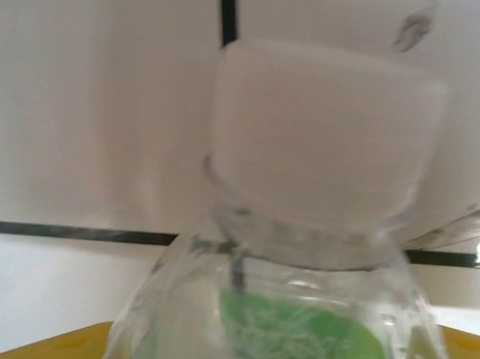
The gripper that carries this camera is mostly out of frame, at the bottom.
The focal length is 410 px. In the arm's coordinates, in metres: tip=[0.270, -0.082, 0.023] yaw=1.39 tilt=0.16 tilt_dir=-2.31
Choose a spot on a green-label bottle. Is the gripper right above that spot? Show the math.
Green-label bottle: pixel (281, 357)
Where the gripper would land: (269, 342)
Offset right in the image ≈ 0.004 m
Offset up in the image ≈ 0.006 m, after correcting for the viewing angle (in raw pixels, the point is below the landing spot)
Image right, in the arm's axes = (cos(yaw), sin(yaw)) = (cos(1.39), sin(1.39)) = (0.180, 0.984)
Image up, in the arm's axes = (-sin(yaw), cos(yaw)) = (-0.984, 0.180)
Move = offset right · image right + offset up · image up = 0.004 · (0.180, 0.984) + 0.006 · (-0.984, 0.180) = (-0.005, 0.005) m
Target = tip + move = (0.270, -0.082) + (-0.005, 0.005) = (0.265, -0.077) m
Length of the move = √((-0.005)² + 0.005²) = 0.007 m
Lined up (within 0.02 m)? 0.007 < 0.02, so yes
